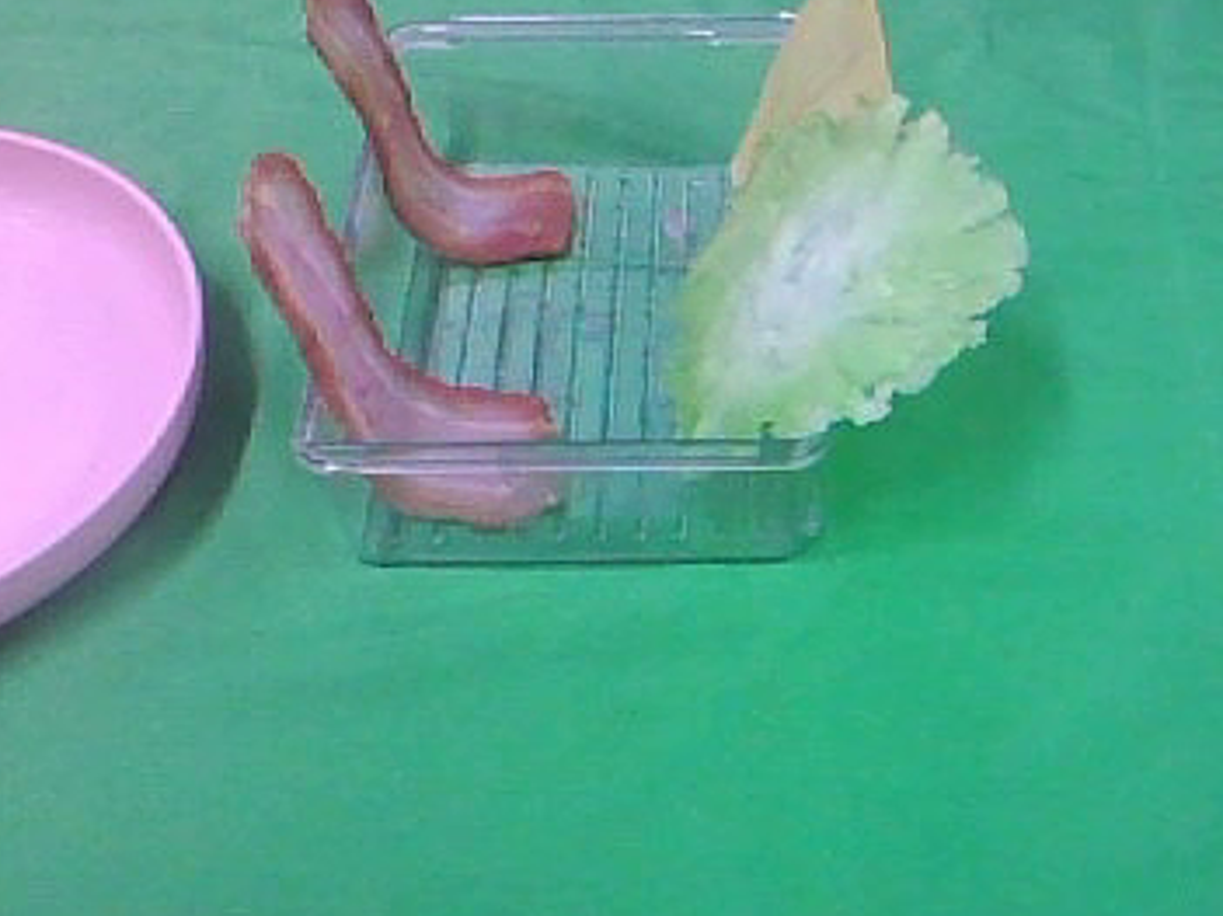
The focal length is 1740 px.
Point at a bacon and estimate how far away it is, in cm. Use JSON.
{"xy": [468, 217], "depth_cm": 53.2}
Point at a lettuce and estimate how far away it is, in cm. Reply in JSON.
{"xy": [865, 252], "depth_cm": 45.1}
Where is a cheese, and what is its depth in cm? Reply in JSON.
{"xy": [834, 64], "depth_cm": 49.1}
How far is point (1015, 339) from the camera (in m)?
0.513
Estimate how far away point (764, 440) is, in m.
0.428
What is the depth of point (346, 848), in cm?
40.3
